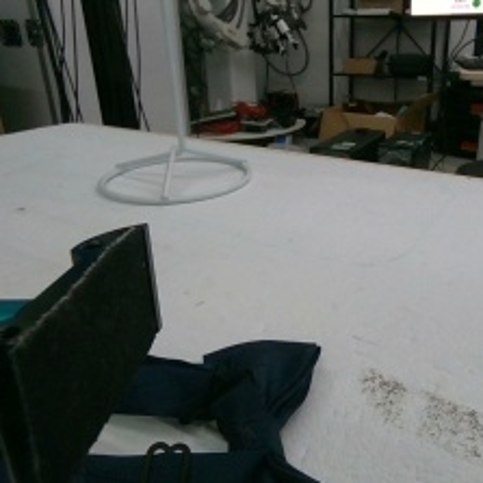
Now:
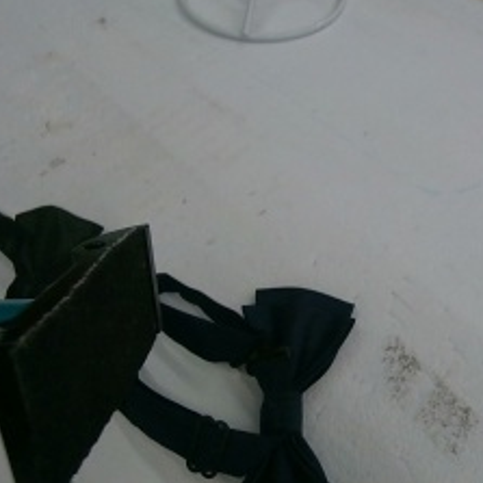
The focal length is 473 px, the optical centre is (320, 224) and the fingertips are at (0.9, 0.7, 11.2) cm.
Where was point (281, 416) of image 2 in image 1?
[256, 437]
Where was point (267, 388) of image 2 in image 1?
[231, 425]
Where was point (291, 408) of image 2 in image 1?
[266, 429]
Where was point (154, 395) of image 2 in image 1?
[97, 456]
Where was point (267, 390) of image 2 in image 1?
[231, 427]
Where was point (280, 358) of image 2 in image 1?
[246, 380]
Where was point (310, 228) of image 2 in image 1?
[254, 306]
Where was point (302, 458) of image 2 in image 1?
[291, 478]
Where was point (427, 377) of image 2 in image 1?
[417, 396]
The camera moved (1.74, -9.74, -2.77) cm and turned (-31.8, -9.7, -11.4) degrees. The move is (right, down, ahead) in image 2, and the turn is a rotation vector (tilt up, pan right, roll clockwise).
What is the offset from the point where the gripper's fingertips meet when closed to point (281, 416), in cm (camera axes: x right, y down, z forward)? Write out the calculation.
Match in image 1: (256, 437)
Lens distortion: small
Without the rotation = (256, 437) rotated by (31.8, 9.7, 11.4) degrees = (328, 154)
Parallax in y = 154 - 416 = -262 px
Pixels from centre = 154 - 224 = -70 px
Depth = (focal length * move down - pixels from centre * move ahead) / parallax = (473 * (-9.74) - (-70) * (-2.77)) / (-262) = (-4607.02 - 193.9) / (-262) = -4800.92 / (-262) = 18.3 cm
Right of the camera = (x - centre x) * depth / focal length = (281 - 320) * 18.3 / 473 = -1.5 cm
Down from the camera = (y - centre y) * depth / focal length = (416 - 224) * 18.3 / 473 = 7.4 cm
From the fingertips = (right, down, depth) - fingertips = (-1.5, 7.4, 18.3) - (0.9, 0.7, 11.2) = (-2.4, 6.7, 7.1) cm
If I closed now, would that point be between the fingertips? no
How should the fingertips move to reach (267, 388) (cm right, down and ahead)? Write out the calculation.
Match in image 1: (231, 425)
Lens distortion: small
Without the rotation = (231, 425) rotated by (31.8, 9.7, 11.4) degrees = (307, 139)
Parallax in y = 139 - 388 = -249 px
Pixels from centre = 139 - 224 = -85 px
Depth = (focal length * move down - pixels from centre * move ahead) / parallax = (473 * (-9.74) - (-85) * (-2.77)) / (-249) = (-4607.02 - 235.45) / (-249) = -4842.47 / (-249) = 19.4 cm
Right of the camera = (x - centre x) * depth / focal length = (267 - 320) * 19.4 / 473 = -2.2 cm
Down from the camera = (y - centre y) * depth / focal length = (388 - 224) * 19.4 / 473 = 6.7 cm
From the fingertips = (right, down, depth) - fingertips = (-2.2, 6.7, 19.4) - (0.9, 0.7, 11.2) = (-3.1, 6.0, 8.2) cm
If I closed now, would that point be between the fingertips? no
